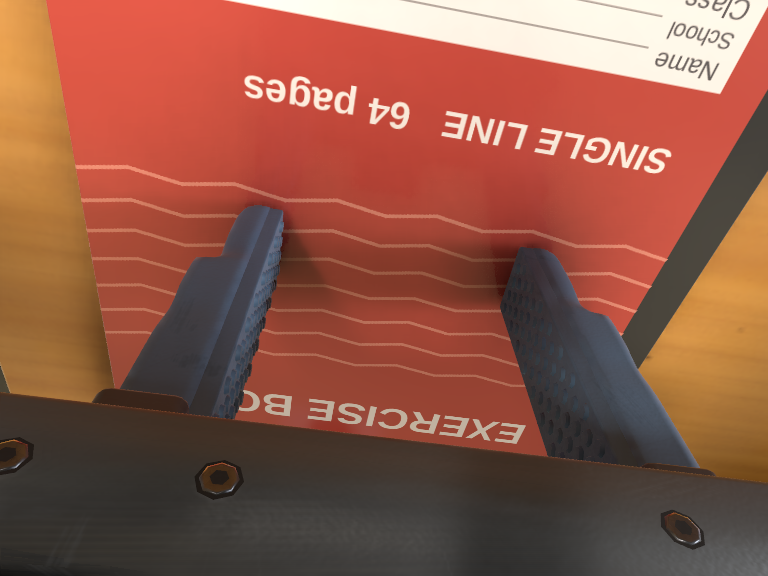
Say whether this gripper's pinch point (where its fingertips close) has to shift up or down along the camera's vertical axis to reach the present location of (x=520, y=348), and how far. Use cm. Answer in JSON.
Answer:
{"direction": "down", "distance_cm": 2.2}

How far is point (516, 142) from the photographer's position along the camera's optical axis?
0.132 meters

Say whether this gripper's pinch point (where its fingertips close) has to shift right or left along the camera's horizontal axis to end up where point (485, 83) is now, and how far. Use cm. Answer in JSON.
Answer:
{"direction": "right", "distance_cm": 1.9}

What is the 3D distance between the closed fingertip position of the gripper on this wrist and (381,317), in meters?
0.022

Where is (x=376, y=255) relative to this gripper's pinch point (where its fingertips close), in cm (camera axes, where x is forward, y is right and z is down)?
(0.0, -0.6, -0.1)

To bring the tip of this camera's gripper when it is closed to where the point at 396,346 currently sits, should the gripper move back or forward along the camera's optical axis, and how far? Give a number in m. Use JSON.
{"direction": "forward", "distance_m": 0.021}

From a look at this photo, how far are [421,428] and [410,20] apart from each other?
5.22 inches

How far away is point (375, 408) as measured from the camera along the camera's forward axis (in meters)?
0.192

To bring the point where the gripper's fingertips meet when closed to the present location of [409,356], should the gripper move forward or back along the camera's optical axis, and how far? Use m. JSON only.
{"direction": "forward", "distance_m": 0.024}

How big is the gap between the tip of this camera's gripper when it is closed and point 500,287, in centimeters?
3.1

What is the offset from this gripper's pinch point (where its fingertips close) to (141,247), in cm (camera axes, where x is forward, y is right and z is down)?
(0.0, -6.9, -0.3)

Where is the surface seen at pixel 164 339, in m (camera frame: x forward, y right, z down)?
(0.093, -0.036, 0.008)

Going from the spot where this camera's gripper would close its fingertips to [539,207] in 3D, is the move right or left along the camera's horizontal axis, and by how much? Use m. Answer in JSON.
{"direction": "right", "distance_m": 0.036}

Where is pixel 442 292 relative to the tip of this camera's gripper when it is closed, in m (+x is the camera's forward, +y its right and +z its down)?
(0.008, 0.013, 0.009)

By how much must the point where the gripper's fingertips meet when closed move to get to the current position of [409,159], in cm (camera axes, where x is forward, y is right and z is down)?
(-1.7, 0.3, -2.3)

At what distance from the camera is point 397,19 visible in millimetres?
116

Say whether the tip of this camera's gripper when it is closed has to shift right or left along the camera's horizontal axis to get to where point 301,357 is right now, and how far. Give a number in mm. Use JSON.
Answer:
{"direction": "left", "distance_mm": 29}

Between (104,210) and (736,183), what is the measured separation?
15.8 centimetres

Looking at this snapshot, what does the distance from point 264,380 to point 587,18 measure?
0.135 m

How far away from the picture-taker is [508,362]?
17.7 centimetres
